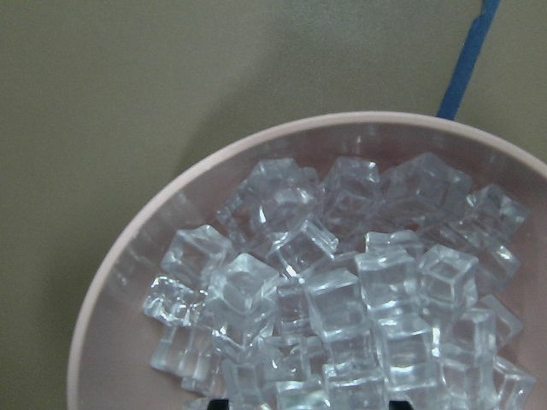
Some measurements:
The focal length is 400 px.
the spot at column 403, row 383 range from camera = 7 inches
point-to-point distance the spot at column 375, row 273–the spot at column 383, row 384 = 2 inches
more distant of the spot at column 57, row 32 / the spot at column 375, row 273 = The spot at column 57, row 32
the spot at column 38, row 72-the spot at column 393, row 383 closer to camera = The spot at column 393, row 383
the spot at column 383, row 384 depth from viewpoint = 7 inches
